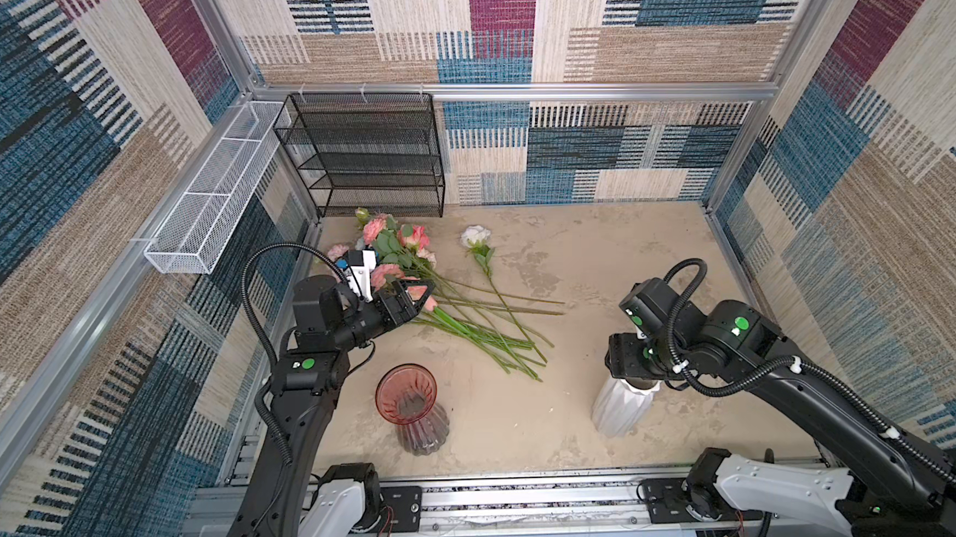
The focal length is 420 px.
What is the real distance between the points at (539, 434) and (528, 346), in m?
0.180
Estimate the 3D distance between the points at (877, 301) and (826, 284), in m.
0.121
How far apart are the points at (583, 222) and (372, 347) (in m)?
0.743
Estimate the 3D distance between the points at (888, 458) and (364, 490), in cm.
65.2
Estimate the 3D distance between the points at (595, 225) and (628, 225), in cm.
9.2
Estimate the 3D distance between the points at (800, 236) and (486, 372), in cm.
75.9
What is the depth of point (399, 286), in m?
0.649
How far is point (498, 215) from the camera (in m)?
1.222
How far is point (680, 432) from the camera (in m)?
0.827
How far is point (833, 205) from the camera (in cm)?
82.7
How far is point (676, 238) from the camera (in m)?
1.175
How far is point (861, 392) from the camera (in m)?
0.771
